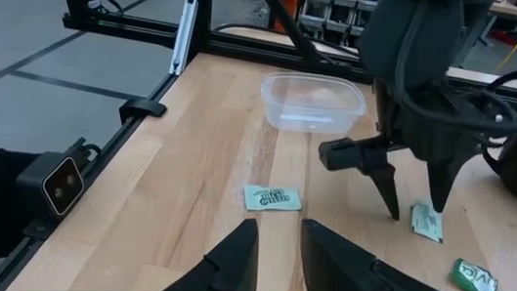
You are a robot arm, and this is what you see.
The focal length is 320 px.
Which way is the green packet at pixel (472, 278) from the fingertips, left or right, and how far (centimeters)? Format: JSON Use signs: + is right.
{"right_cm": 20.3}
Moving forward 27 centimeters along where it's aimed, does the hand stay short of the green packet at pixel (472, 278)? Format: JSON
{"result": false}
